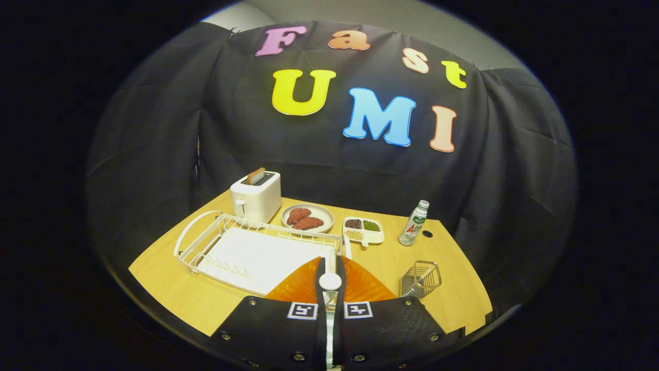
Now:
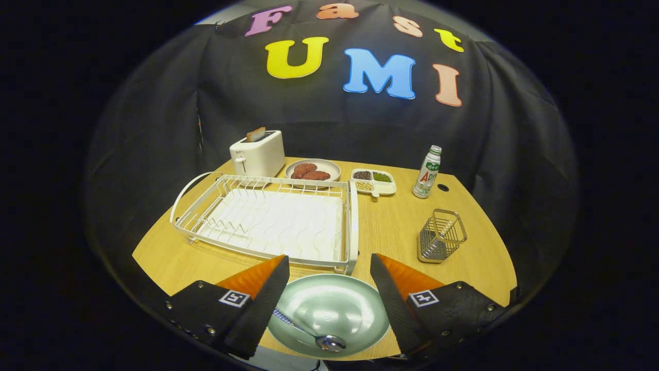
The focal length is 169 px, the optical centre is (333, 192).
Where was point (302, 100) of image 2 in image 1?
[303, 141]
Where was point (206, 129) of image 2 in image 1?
[205, 153]
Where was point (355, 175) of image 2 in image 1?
[347, 223]
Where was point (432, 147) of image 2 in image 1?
[421, 202]
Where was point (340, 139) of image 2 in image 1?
[334, 182]
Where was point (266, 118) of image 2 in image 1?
[265, 154]
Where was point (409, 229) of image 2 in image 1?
[393, 274]
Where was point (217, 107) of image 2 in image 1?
[218, 133]
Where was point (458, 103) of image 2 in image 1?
[450, 148]
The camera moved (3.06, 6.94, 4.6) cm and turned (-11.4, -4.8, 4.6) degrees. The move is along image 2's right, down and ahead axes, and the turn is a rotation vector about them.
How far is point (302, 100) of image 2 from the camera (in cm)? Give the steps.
Same point in image 1: (303, 141)
Lens distortion: too large to triangulate
Depth by eye: about 67.4 cm
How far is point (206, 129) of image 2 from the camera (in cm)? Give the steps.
Same point in image 1: (205, 153)
Lens distortion: too large to triangulate
Depth by eye: about 70.4 cm
